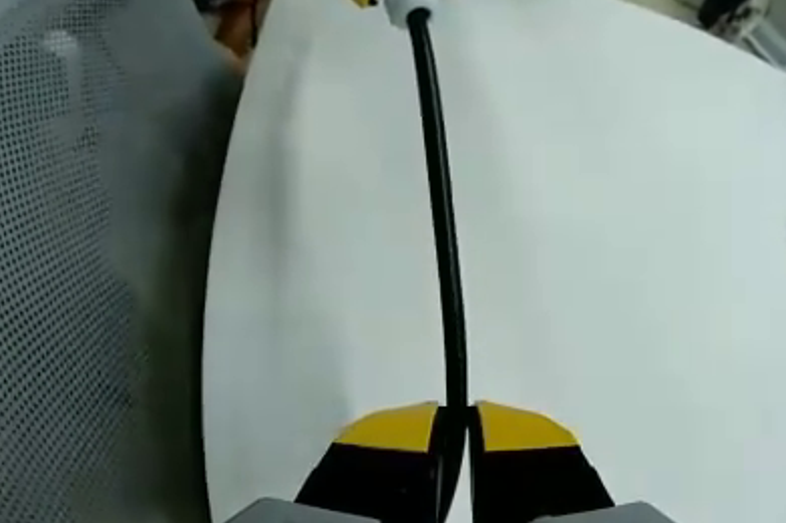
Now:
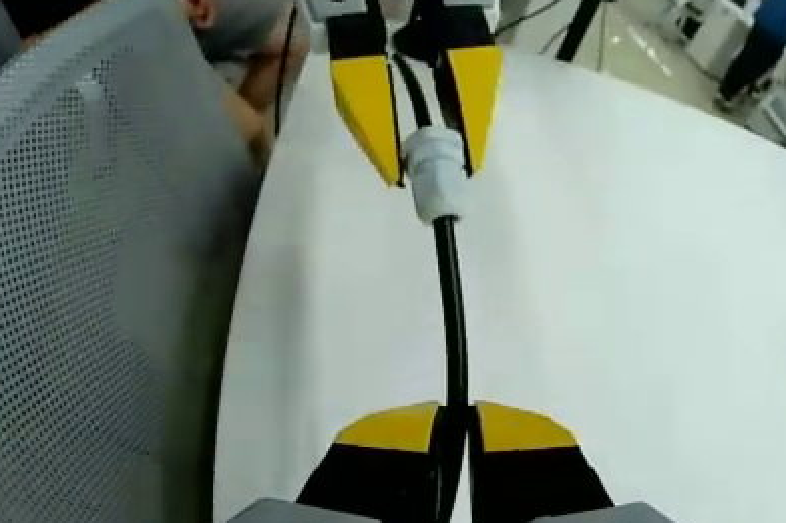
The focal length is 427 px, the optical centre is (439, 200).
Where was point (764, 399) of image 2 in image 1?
[767, 289]
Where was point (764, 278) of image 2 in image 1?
[755, 175]
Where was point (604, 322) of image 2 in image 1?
[595, 203]
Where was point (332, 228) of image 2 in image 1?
[313, 122]
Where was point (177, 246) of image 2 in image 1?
[159, 150]
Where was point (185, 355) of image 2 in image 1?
[171, 259]
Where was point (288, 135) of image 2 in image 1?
[266, 39]
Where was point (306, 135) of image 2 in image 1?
[286, 39]
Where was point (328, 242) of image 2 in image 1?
[310, 135]
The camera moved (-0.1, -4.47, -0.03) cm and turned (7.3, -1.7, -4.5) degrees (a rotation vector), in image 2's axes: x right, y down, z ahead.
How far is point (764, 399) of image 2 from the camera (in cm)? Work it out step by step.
Same point in image 1: (767, 289)
Lens distortion: too large to triangulate
Depth by eye ≈ 29.2 cm
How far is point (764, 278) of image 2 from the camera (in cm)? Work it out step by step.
Same point in image 1: (755, 175)
Lens distortion: too large to triangulate
Depth by eye ≈ 41.6 cm
